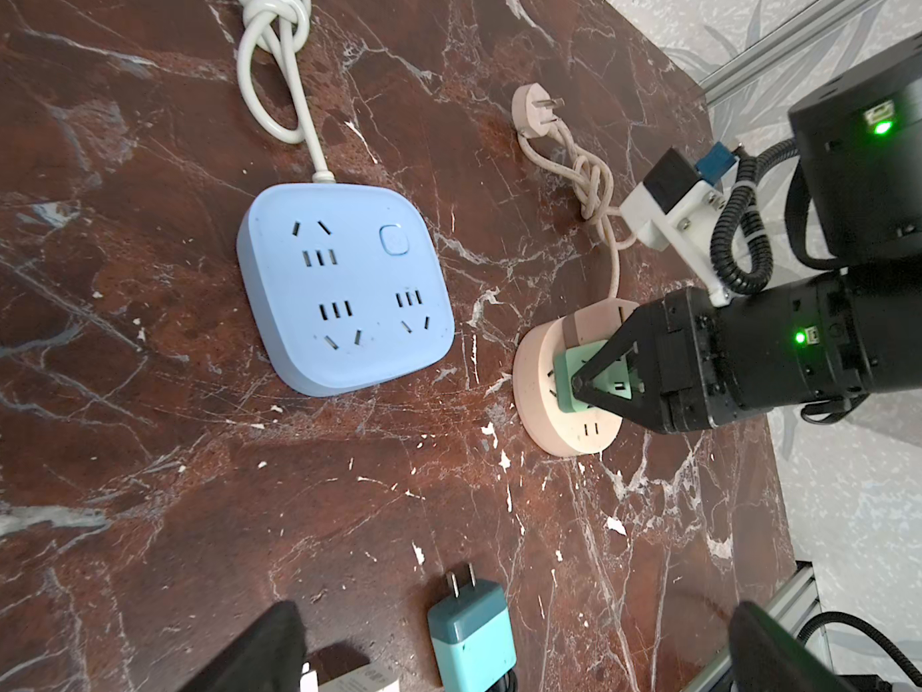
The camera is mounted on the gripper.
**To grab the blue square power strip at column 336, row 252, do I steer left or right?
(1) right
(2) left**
2

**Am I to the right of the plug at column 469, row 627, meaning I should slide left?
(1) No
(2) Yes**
2

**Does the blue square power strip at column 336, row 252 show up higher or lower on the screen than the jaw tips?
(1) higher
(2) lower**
1

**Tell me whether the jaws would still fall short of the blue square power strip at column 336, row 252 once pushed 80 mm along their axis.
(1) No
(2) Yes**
2

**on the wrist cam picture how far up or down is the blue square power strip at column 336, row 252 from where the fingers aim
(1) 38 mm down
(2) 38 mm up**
2

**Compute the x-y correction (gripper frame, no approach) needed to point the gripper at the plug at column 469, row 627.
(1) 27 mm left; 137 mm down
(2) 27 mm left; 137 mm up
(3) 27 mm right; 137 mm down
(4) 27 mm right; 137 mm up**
1

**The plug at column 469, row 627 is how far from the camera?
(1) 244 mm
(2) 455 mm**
1

